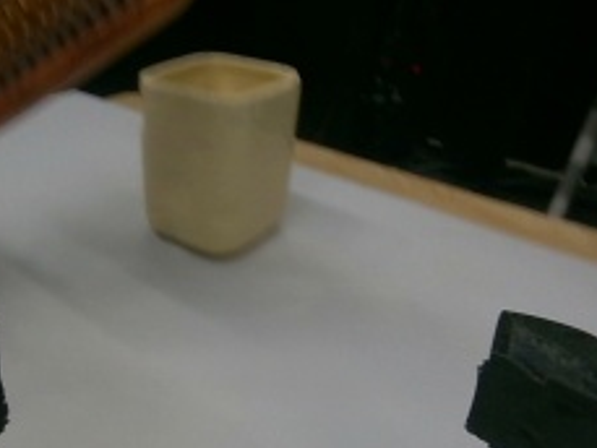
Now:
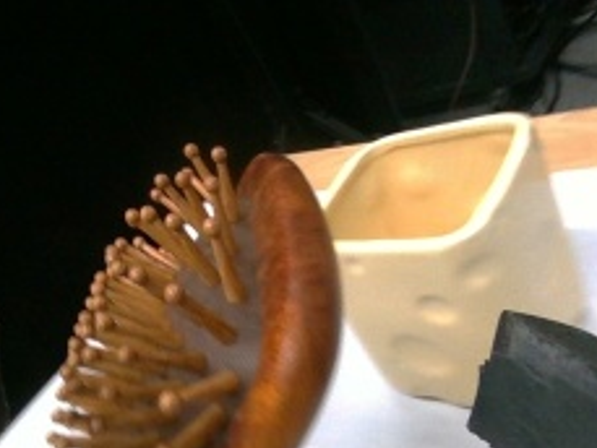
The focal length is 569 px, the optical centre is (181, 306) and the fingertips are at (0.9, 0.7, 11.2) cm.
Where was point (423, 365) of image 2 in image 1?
[176, 205]
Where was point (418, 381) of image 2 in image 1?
[168, 217]
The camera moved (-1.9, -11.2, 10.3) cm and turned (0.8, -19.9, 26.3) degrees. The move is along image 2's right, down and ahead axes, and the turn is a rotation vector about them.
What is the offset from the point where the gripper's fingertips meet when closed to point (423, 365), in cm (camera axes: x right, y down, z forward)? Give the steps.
In image 1: (176, 205)
Lens distortion: small
With the camera's turn undone = (176, 205) rotated by (-0.8, 19.9, -26.3) degrees = (328, 176)
Shift in y = 176 − 365 = -189 px
Pixels from centre = 176 − 306 = -130 px
Depth = (focal length × move down − pixels from centre × move ahead) ÷ shift = (569 × (-11.2) − (-130) × 10.3) ÷ (-189) = (-6372.8 − (-1339)) ÷ (-189) = -5033.8 ÷ (-189) = 26.6 cm
Right of the camera = (x − centre x) × depth ÷ focal length = (423 − 181) × 26.6 ÷ 569 = 11.3 cm
Down from the camera = (y − centre y) × depth ÷ focal length = (365 − 306) × 26.6 ÷ 569 = 2.8 cm
From the fingertips = (right, down, depth) − fingertips = (11.3, 2.8, 26.6) − (0.9, 0.7, 11.2) = (10.4, 2.1, 15.4) cm
Is that point where the fingertips would close? no
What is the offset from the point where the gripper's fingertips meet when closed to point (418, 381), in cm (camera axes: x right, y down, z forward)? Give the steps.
In image 1: (168, 217)
Lens distortion: small
With the camera's turn undone = (168, 217) rotated by (-0.8, 19.9, -26.3) degrees = (326, 191)
Shift in y = 191 − 381 = -190 px
Pixels from centre = 191 − 306 = -115 px
Depth = (focal length × move down − pixels from centre × move ahead) ÷ shift = (569 × (-11.2) − (-115) × 10.3) ÷ (-190) = (-6372.8 − (-1184.5)) ÷ (-190) = -5188.3 ÷ (-190) = 27.3 cm
Right of the camera = (x − centre x) × depth ÷ focal length = (418 − 181) × 27.3 ÷ 569 = 11.4 cm
Down from the camera = (y − centre y) × depth ÷ focal length = (381 − 306) × 27.3 ÷ 569 = 3.6 cm
From the fingertips = (right, down, depth) − fingertips = (11.4, 3.6, 27.3) − (0.9, 0.7, 11.2) = (10.5, 2.9, 16.1) cm
Is that point where the fingertips would close? no
